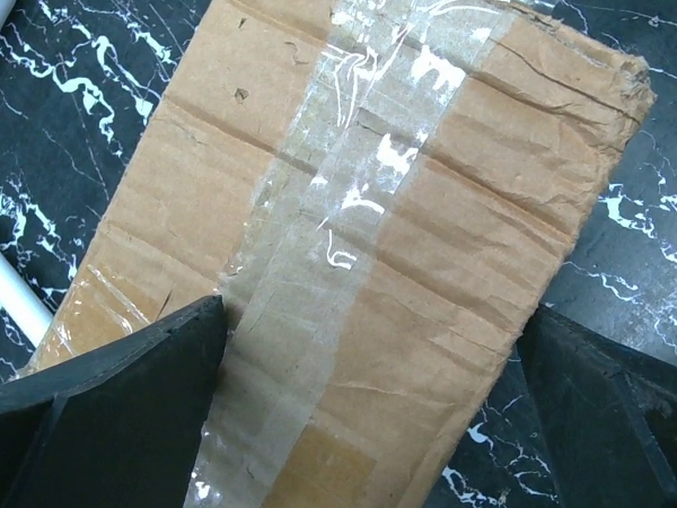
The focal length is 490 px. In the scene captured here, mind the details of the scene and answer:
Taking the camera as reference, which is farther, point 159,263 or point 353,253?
point 159,263

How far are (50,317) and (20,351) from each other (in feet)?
0.213

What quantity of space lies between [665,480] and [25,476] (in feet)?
0.301

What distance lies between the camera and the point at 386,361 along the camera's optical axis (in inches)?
5.00

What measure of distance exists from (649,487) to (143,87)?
17.76 inches

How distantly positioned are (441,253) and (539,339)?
35mm

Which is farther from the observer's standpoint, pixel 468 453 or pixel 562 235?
pixel 468 453

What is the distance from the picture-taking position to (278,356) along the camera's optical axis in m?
0.135

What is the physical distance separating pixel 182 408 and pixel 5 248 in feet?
1.508

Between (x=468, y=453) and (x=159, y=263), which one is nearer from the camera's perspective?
(x=159, y=263)

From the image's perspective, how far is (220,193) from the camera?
0.483 ft

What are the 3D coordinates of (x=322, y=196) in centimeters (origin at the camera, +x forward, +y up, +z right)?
(13.4, 1.6, -0.4)

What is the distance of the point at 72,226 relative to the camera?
454 millimetres

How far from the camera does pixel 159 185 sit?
153 mm

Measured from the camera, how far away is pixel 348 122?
132 mm

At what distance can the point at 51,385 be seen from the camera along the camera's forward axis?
85 mm

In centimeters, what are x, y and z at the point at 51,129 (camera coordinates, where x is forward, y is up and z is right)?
(46.6, 11.4, -26.2)

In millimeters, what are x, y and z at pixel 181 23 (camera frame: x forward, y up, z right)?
(414, 192, -130)

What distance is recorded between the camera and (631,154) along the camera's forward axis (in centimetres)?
28.6

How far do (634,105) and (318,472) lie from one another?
12.0 cm

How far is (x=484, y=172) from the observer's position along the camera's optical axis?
0.119 m

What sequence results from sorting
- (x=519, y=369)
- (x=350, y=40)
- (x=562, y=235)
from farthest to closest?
(x=519, y=369), (x=350, y=40), (x=562, y=235)

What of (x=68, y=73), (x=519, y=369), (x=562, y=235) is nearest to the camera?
(x=562, y=235)
